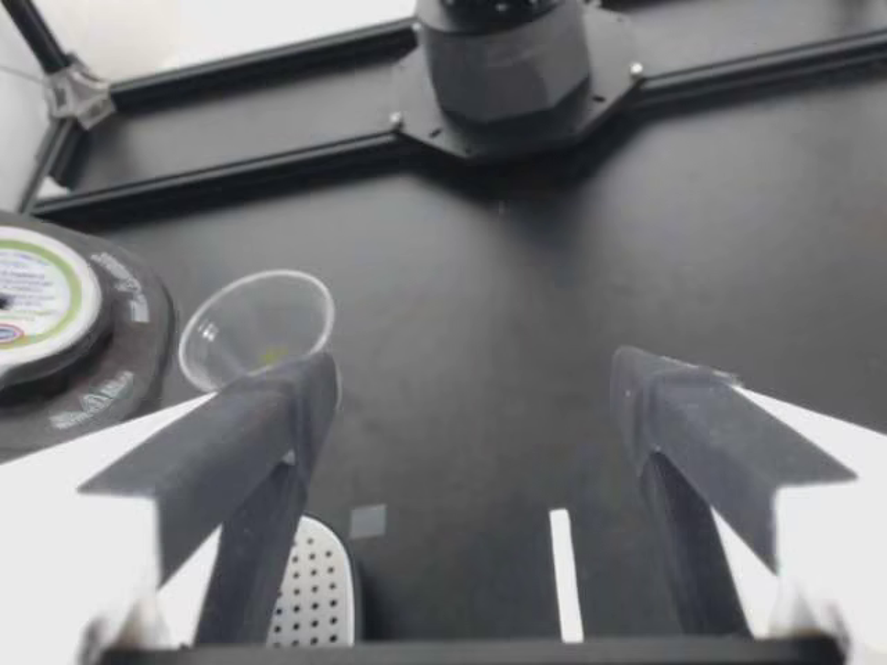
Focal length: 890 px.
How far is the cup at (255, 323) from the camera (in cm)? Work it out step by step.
True size ~ 9.3 cm
Endpoints: (180, 349), (332, 297)
Size in the image = sqrt((332 - 180)**2 + (349 - 297)**2) = 161 px
Depth = focal length * true size / size in the image = 890 * 9.3 / 161 = 51.4 cm
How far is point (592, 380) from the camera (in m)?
0.522
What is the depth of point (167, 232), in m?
0.695
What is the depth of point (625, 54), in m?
0.682
